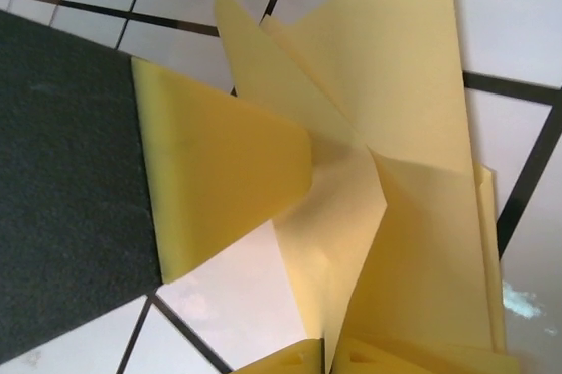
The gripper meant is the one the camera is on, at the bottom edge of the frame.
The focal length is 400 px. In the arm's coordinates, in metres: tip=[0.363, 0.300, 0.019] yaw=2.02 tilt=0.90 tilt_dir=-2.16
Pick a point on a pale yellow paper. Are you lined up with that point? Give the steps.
Pale yellow paper: pixel (324, 235)
Where the gripper would land if lowered straight down: (344, 359)
Offset right in the image ≈ -0.002 m
Offset up in the image ≈ 0.031 m
Image right, in the arm's axes = (cos(yaw), sin(yaw)) = (cos(2.02), sin(2.02)) = (-0.434, 0.901)
Image up, in the arm's axes = (-sin(yaw), cos(yaw)) = (-0.901, -0.434)
Move = offset right * image right + offset up * image up = -0.002 * (-0.434, 0.901) + 0.031 * (-0.901, -0.434) = (-0.027, -0.015) m
New position = tip + move = (0.363, 0.300) + (-0.027, -0.015) = (0.336, 0.285) m
Length of the move = sqrt((-0.027)^2 + (-0.015)^2) = 0.031 m
Lined up (within 0.02 m)? 0.031 >= 0.02, so no
